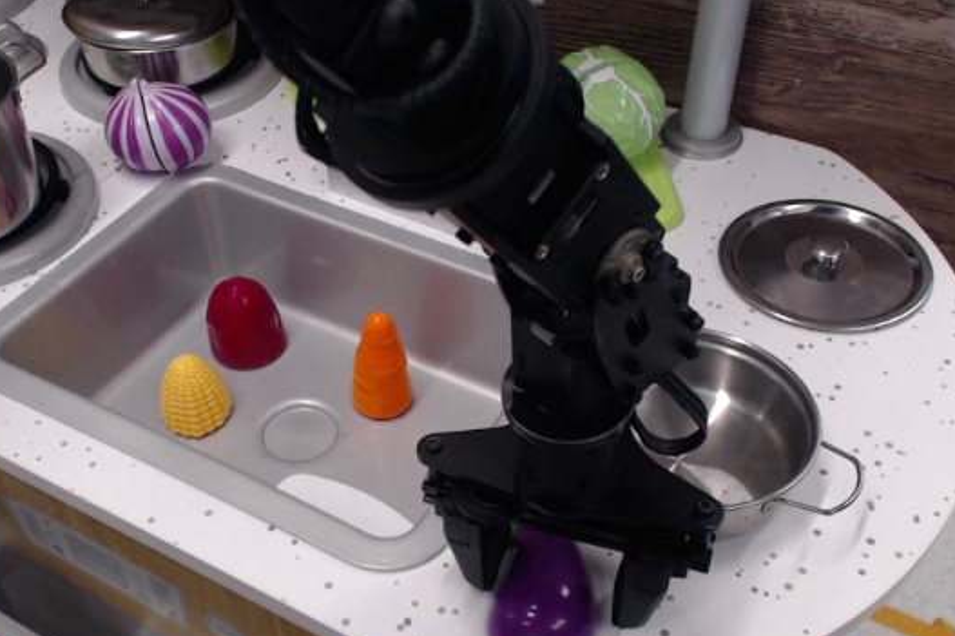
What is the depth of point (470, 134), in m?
0.208
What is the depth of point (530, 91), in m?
0.230
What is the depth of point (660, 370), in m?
0.314
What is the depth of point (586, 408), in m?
0.315
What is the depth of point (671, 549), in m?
0.358
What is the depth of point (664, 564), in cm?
35.6
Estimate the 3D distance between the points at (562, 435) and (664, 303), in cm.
5.1
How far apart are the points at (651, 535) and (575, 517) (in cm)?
2.7
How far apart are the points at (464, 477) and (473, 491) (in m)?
0.012
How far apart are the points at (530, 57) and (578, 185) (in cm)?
4.4
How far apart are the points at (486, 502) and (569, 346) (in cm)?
10.2
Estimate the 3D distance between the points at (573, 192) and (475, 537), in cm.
16.6
